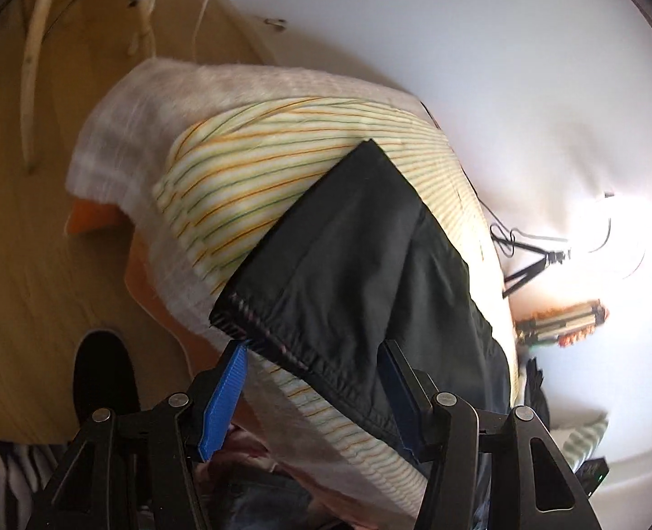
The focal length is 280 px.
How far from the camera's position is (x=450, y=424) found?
2.41 inches

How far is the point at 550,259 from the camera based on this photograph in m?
0.461

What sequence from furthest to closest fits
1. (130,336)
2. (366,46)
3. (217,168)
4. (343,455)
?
(366,46) > (130,336) > (343,455) > (217,168)

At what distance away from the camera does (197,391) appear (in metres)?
0.080

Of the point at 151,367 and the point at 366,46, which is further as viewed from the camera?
the point at 366,46

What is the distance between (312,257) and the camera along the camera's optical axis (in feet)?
0.471

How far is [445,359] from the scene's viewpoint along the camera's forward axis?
0.202 metres

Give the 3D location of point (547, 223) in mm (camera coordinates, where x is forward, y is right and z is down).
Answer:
(484, 505, -97)

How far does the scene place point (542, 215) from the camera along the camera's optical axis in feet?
1.592

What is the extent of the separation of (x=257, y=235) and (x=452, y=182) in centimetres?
35.8

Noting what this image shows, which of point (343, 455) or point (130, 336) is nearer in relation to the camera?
point (343, 455)

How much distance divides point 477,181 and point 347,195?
51.4cm

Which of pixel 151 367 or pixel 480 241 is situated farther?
pixel 480 241

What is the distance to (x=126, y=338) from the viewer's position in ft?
1.121

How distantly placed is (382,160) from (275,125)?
0.102 m

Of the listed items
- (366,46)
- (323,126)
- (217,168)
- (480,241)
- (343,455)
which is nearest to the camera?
(217,168)

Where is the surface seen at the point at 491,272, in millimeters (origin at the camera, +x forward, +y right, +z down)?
(442, 299, 13)

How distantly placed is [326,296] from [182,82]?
15.4 centimetres

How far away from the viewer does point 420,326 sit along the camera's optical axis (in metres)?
0.191

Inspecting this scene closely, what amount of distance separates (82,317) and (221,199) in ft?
1.251

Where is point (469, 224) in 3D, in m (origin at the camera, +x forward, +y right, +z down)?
(0.394, 0.224, -0.063)

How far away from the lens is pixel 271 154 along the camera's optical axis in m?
0.153

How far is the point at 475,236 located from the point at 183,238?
0.420 meters
